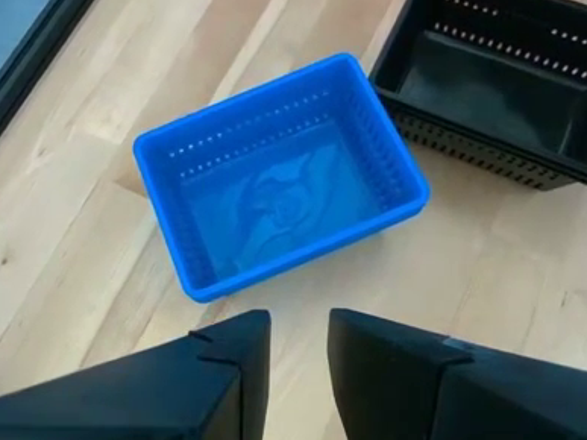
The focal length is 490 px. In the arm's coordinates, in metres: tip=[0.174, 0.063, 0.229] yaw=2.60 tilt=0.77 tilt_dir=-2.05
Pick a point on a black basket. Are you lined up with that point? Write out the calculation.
Black basket: pixel (519, 72)
Where the gripper would land if lowered vertically: (292, 422)
Error right in the image ≈ 0.185 m
Error up in the image ≈ 0.254 m
Image right, in the arm's axes = (cos(yaw), sin(yaw)) = (cos(2.60), sin(2.60)) = (-0.857, 0.516)
Image up, in the arm's axes = (-sin(yaw), cos(yaw)) = (-0.516, -0.857)
Move = error right × image right + error up × image up = 0.185 × (-0.857, 0.516) + 0.254 × (-0.516, -0.857) = (-0.290, -0.122) m
Target = tip + move = (0.174, 0.063) + (-0.290, -0.122) = (-0.116, -0.059) m
Length of the move = √((-0.290)² + (-0.122)²) = 0.315 m
Lined up (within 0.02 m)? 0.315 ≥ 0.02, so no
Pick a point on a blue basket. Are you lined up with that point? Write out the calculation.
Blue basket: pixel (281, 178)
Where the gripper would land if lowered vertically: (292, 422)
Error right in the image ≈ -0.003 m
Error up in the image ≈ 0.170 m
Image right, in the arm's axes = (cos(yaw), sin(yaw)) = (cos(2.60), sin(2.60)) = (-0.857, 0.516)
Image up, in the arm's axes = (-sin(yaw), cos(yaw)) = (-0.516, -0.857)
Move = error right × image right + error up × image up = -0.003 × (-0.857, 0.516) + 0.170 × (-0.516, -0.857) = (-0.085, -0.147) m
Target = tip + move = (0.174, 0.063) + (-0.085, -0.147) = (0.089, -0.084) m
Length of the move = √((-0.085)² + (-0.147)²) = 0.170 m
Lined up (within 0.02 m)? 0.170 ≥ 0.02, so no
